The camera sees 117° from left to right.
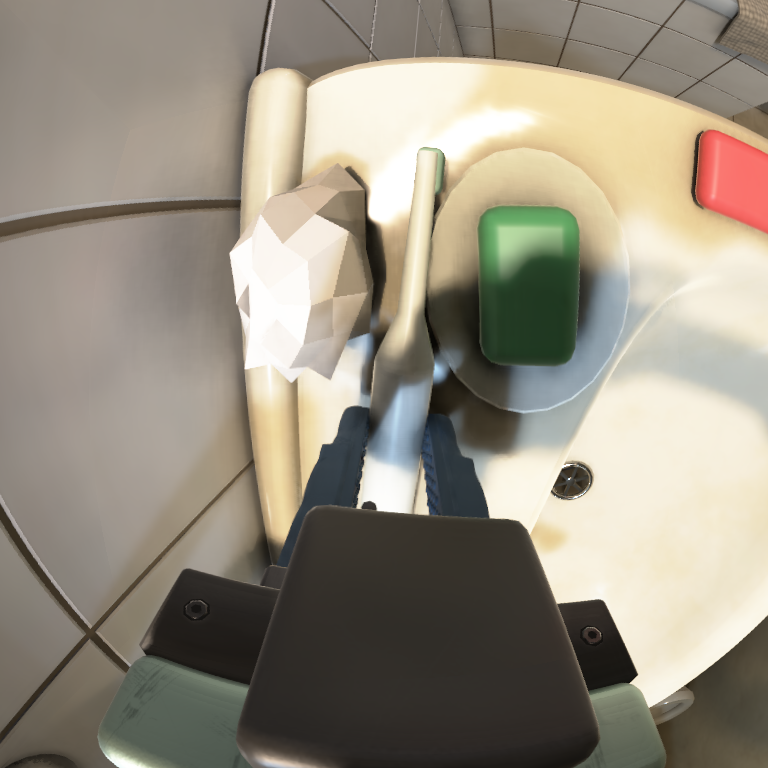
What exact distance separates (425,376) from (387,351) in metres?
0.017

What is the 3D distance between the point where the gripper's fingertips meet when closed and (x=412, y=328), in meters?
0.051

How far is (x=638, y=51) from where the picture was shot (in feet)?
1.311

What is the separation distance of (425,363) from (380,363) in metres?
0.017

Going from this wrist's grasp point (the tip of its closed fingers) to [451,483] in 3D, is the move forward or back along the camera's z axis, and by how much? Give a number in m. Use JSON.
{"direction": "back", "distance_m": 0.056}

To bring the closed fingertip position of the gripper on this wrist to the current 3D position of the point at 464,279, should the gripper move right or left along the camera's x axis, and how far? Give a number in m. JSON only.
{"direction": "right", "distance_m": 0.028}

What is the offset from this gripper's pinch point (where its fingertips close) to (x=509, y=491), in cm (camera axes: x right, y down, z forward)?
(6.2, 3.9, 2.3)

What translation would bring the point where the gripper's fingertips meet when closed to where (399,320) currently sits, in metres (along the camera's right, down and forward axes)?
(0.000, -0.043, -0.031)

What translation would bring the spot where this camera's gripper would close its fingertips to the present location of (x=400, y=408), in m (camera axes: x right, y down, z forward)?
(0.001, -0.010, -0.023)

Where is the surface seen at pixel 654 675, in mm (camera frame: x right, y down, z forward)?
(297, 320, 245)

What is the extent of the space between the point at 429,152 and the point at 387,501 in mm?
143

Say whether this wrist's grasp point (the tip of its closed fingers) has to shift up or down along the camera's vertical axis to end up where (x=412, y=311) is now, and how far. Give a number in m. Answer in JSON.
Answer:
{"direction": "up", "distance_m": 0.046}

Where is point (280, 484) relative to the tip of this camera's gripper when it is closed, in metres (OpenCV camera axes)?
(-0.068, 0.041, 0.047)

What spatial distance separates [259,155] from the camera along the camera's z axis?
0.452 ft

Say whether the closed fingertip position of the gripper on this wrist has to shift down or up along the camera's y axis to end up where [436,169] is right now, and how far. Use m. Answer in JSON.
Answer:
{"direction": "up", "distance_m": 0.094}

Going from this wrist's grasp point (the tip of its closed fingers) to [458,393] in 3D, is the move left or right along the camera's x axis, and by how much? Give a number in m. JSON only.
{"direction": "right", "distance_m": 0.030}

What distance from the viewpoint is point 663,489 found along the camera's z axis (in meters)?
0.276

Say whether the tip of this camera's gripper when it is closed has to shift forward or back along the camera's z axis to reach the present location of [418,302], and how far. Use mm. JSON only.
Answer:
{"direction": "back", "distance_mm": 34}

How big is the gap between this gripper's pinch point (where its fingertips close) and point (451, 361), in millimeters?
39

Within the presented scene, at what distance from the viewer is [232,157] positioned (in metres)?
0.143
